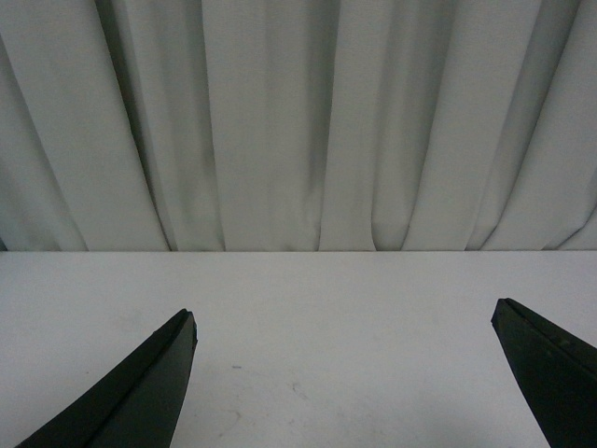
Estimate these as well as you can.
Depth to the spot at pixel (x=192, y=21), please. Tell me briefly.
Roughly 38.9cm.

Could you work out the distance between the spot at pixel (x=192, y=21) and the spot at pixel (x=209, y=36)? Tell me briefly.
About 3.1cm.

Check: the spot at pixel (x=116, y=166) nearer than 20cm to camera? Answer yes or no.
no

What is the distance between the camera and the spot at pixel (x=383, y=357)? Tell me briefly.
I'd estimate 40.7cm.

I'd like the distance from the camera to the spot at pixel (x=508, y=154). Tell me briefly.
The spot at pixel (x=508, y=154) sits about 47.6cm away.

I want the depth gap: how far behind the spot at pixel (x=209, y=36) is the spot at pixel (x=140, y=211)? Tell me briefly.
My estimate is 14.8cm.

